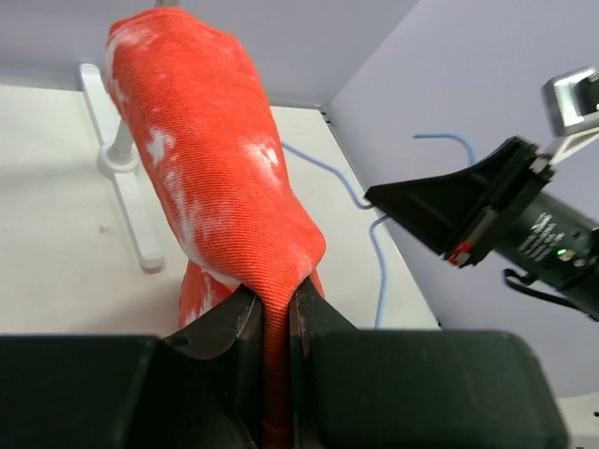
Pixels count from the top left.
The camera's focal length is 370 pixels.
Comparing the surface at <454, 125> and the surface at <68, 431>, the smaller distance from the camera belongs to the surface at <68, 431>.
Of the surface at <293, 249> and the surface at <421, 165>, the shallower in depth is the surface at <293, 249>.
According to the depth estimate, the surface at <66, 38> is 55.1 cm from the camera.
